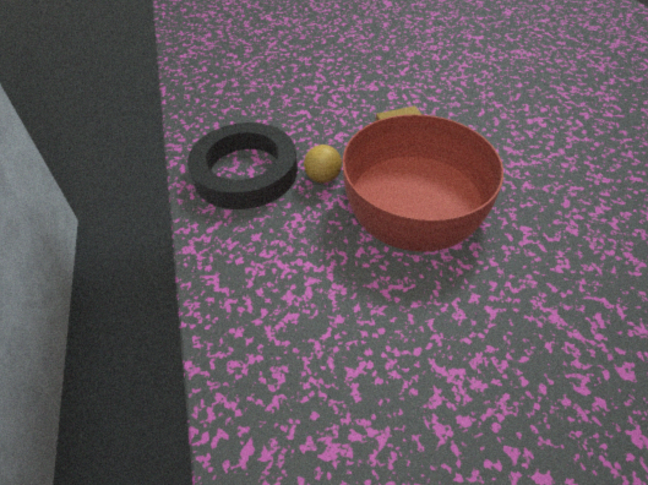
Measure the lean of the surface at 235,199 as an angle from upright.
about 1°

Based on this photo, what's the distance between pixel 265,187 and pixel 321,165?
about 6.0 cm

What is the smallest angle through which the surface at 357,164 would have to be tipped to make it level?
about 77°

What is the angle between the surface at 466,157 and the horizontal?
about 78°

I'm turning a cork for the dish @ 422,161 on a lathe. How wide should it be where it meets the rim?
about 14.6 cm

